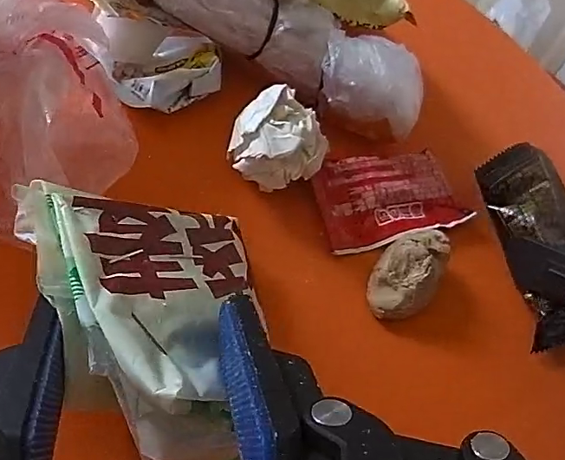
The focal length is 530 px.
How far into the scene is point <293, 291>, counting from the camera? Reply in plain English. -> Maybe 177 mm.
closer one? point <212, 191> / point <266, 371>
Reply in plain English. -> Point <266, 371>, I think.
I need to know if point <287, 115> is closer than 80 mm to the camera. (yes/no) -> No
How far is point <130, 149> from where the picture was taken? Reply in plain English. -> I'd estimate 147 mm.
